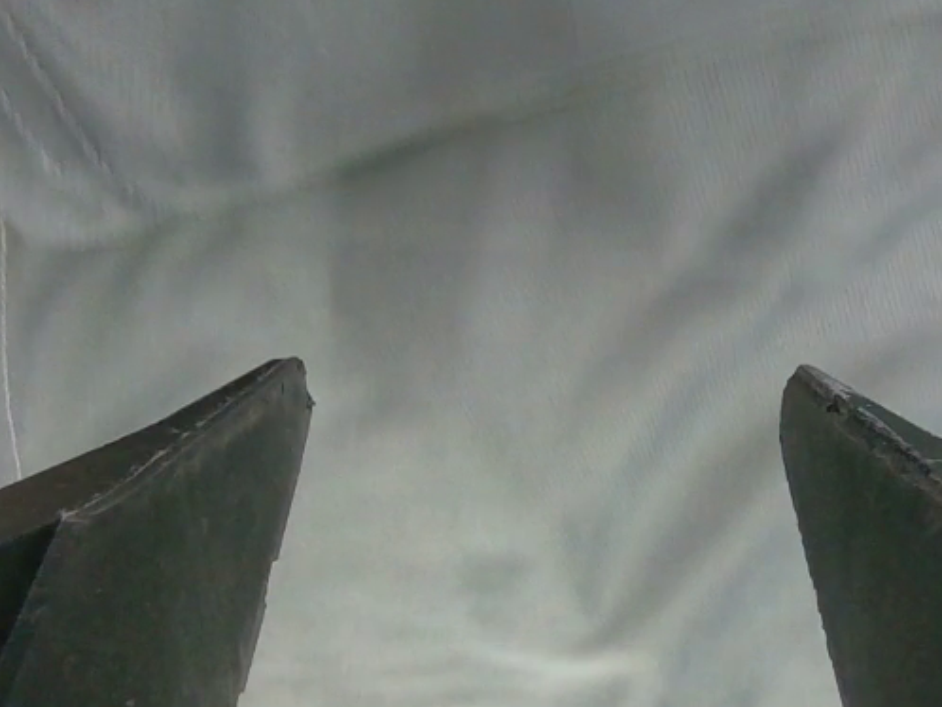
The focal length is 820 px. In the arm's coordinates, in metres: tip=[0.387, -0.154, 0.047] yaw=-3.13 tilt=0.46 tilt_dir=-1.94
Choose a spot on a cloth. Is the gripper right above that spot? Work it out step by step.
Cloth: at (534, 246)
Spot straight below the gripper: (509, 308)
Gap right in the picture ≈ 0.005 m
Gap up in the picture ≈ 0.014 m
Picture right, in the arm's axes = (cos(yaw), sin(yaw)) = (cos(-3.13), sin(-3.13)) = (-1.000, -0.012)
Picture up, in the arm's axes = (-sin(yaw), cos(yaw)) = (0.012, -1.000)
Move = gap right × picture right + gap up × picture up = 0.005 × (-1.000, -0.012) + 0.014 × (0.012, -1.000) = (-0.005, -0.014) m
New position = tip + move = (0.387, -0.154) + (-0.005, -0.014) = (0.382, -0.168) m
Distance to move = √((-0.005)² + (-0.014)²) = 0.015 m
Lined up (within 0.02 m)? 0.015 < 0.02, so yes
